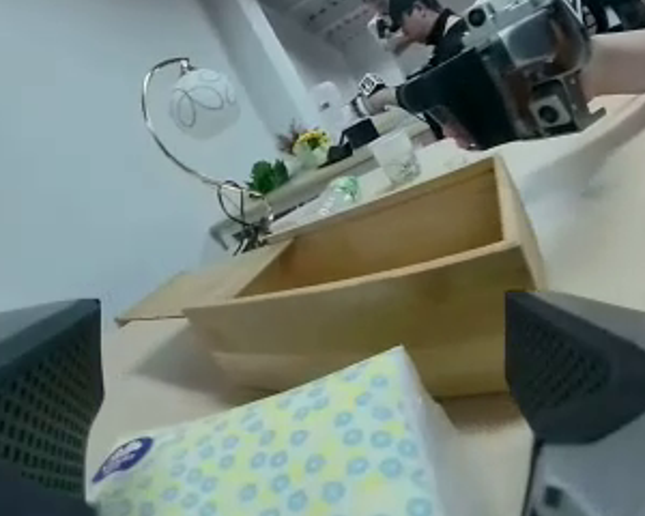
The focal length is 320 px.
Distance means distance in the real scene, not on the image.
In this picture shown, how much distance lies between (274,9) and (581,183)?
4129 millimetres

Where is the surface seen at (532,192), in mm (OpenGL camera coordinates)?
(211, 54, -296)

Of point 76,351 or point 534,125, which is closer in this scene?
point 76,351

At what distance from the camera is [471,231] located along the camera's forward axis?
0.238m

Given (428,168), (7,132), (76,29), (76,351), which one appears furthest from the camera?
(76,29)

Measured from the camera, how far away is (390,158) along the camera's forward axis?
0.512 m

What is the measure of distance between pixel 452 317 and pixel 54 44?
150.7 centimetres

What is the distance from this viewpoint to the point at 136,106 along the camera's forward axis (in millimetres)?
1200

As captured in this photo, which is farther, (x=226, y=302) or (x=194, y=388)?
(x=194, y=388)

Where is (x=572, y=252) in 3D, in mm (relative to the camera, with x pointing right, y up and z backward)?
(168, -7, -198)

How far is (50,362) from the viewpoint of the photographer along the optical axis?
78 millimetres

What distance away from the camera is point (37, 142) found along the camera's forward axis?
2.598ft

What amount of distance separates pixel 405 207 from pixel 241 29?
8.371ft

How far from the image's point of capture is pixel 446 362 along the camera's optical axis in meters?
0.162

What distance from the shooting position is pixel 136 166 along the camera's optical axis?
1165 mm

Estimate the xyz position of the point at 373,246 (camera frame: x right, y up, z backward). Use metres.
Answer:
(0.044, 0.009, -0.285)

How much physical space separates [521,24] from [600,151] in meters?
0.172

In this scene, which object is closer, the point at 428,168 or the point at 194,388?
the point at 194,388

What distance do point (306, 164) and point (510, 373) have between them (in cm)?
158.8

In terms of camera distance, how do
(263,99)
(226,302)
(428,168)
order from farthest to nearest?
(263,99), (428,168), (226,302)

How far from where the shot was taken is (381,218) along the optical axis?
10.49 inches

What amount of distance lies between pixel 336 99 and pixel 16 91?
8.999 feet

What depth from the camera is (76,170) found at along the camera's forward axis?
92.4 centimetres
